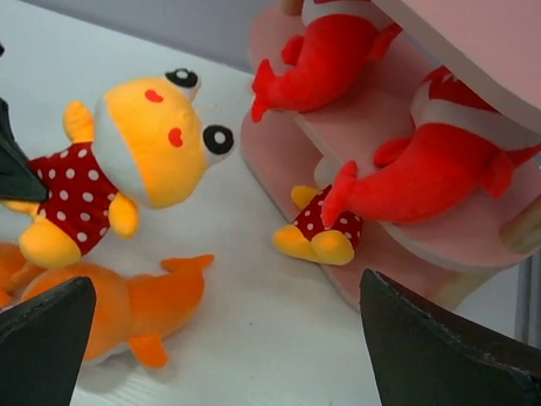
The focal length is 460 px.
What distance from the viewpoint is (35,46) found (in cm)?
75.2

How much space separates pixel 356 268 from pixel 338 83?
23.5cm

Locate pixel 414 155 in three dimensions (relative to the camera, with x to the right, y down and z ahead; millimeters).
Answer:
(117, -38, 388)

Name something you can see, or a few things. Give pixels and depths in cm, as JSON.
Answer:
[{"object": "pink shelf", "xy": [521, 35], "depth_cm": 29.7}]

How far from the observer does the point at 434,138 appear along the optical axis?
1.260ft

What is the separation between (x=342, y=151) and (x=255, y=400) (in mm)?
285

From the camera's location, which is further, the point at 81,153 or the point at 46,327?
the point at 81,153

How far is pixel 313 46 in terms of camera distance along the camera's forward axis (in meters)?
0.444

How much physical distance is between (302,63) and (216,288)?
0.281m

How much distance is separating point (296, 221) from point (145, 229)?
0.648 feet

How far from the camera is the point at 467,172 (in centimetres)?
37.0

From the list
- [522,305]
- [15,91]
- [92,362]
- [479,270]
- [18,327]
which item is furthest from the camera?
[15,91]

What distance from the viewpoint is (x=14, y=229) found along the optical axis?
57.0 cm

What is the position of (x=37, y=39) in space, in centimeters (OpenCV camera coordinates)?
(-39.1, -27.6, 76.1)

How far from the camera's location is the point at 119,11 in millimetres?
770

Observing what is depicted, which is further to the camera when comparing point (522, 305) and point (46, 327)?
point (522, 305)

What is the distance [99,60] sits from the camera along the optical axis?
75.0 cm

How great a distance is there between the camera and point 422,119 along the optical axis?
1.347 ft
